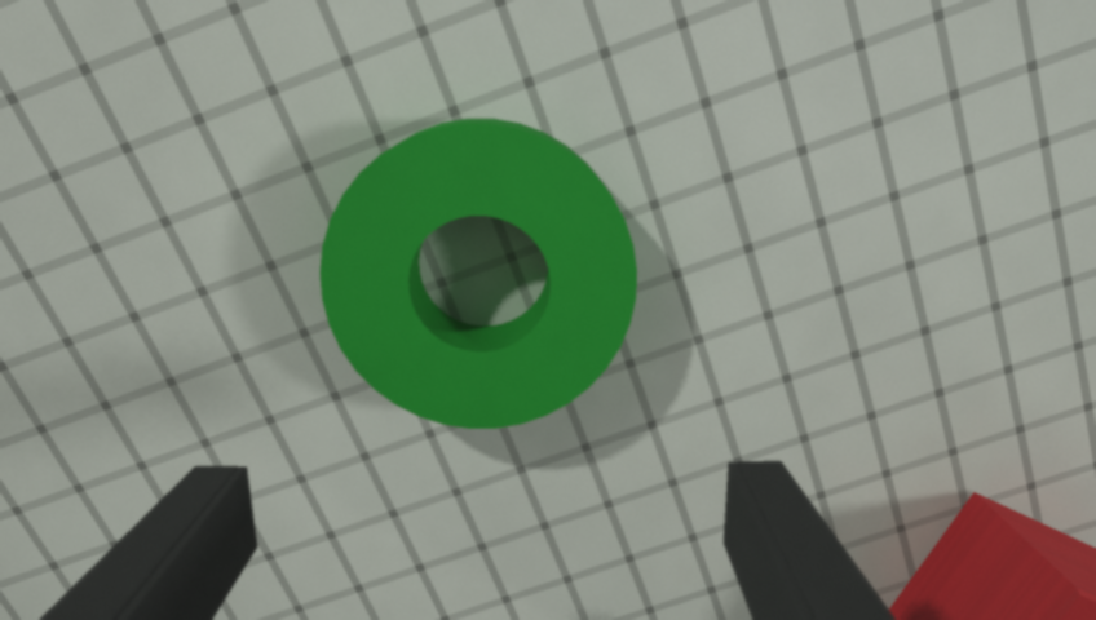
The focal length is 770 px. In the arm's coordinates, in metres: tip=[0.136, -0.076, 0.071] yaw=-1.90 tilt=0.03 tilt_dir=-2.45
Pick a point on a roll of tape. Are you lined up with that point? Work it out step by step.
Roll of tape: at (446, 348)
Going straight down, the gripper lands at: (499, 373)
Gap right in the picture ≈ -0.012 m
Gap up in the picture ≈ 0.007 m
Picture right, in the arm's axes = (cos(yaw), sin(yaw)) = (cos(-1.90), sin(-1.90)) = (-0.323, -0.946)
Picture up, in the arm's axes = (-sin(yaw), cos(yaw)) = (0.946, -0.323)
Move = gap right × picture right + gap up × picture up = -0.012 × (-0.323, -0.946) + 0.007 × (0.946, -0.323) = (0.010, 0.009) m
New position = tip + move = (0.136, -0.076) + (0.010, 0.009) = (0.146, -0.067) m
Length of the move = √(0.010² + 0.009²) = 0.013 m
Lined up (within 0.02 m)? 0.013 < 0.02, so yes
